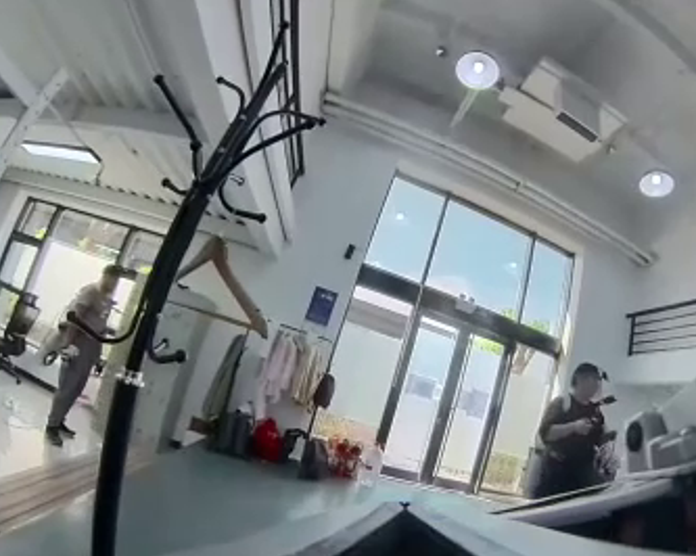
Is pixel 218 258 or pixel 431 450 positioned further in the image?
pixel 431 450

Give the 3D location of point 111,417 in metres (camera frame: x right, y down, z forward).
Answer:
(-0.443, 0.230, 0.486)

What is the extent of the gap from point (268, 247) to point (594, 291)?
516.3 cm

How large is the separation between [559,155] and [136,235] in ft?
21.610

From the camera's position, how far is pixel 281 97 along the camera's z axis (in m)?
3.055

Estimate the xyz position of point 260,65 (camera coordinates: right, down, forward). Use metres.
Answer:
(-0.574, -1.346, 1.888)

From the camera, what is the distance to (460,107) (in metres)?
4.267

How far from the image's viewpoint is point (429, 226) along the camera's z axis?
4.684 metres

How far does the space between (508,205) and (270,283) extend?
3778 millimetres

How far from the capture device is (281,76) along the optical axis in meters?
0.747

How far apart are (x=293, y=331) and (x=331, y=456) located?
5.148 ft

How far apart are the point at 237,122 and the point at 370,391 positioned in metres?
3.701

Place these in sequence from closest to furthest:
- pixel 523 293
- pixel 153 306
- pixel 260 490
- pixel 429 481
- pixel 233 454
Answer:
pixel 153 306 < pixel 260 490 < pixel 233 454 < pixel 429 481 < pixel 523 293

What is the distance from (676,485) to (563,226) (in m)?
5.932

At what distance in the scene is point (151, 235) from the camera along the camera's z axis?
14.511 ft

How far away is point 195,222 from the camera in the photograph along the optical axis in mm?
610

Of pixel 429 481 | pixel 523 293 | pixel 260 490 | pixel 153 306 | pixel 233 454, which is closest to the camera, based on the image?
pixel 153 306

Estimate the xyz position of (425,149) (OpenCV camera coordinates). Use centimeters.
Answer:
(111.4, -197.7, 465.6)

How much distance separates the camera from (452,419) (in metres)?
3.966

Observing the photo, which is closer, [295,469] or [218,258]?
[218,258]

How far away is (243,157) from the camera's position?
637 millimetres

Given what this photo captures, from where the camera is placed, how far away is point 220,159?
2.092ft

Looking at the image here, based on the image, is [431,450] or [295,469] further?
[431,450]
